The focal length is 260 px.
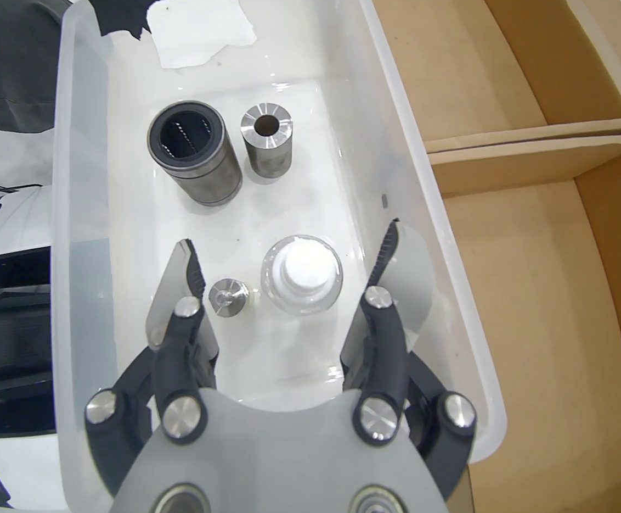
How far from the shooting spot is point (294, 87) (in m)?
0.241

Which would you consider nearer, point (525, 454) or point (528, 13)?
point (525, 454)

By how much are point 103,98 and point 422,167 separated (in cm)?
22.3

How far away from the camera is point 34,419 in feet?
1.283

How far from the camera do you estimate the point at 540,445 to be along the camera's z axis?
21.1 cm

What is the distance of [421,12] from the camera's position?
0.261 m

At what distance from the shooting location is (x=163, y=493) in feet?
0.153

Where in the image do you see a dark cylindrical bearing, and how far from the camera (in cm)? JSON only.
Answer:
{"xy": [194, 157], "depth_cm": 15.5}

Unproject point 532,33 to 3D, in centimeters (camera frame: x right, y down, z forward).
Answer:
(22.7, -22.4, 23.7)

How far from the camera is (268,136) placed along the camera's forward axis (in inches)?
7.59

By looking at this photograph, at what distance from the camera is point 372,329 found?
0.269ft

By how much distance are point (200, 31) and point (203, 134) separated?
80 millimetres

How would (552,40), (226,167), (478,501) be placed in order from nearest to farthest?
(226,167), (478,501), (552,40)

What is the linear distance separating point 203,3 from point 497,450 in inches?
15.54

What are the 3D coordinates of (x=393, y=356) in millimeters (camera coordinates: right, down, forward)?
(23, 28, 75)

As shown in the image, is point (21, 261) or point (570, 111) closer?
point (570, 111)

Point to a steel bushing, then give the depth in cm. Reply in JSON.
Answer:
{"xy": [267, 141], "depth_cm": 17.9}

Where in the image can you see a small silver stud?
(227, 297)

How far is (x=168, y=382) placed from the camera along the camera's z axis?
66mm

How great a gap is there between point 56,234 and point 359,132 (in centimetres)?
19.8
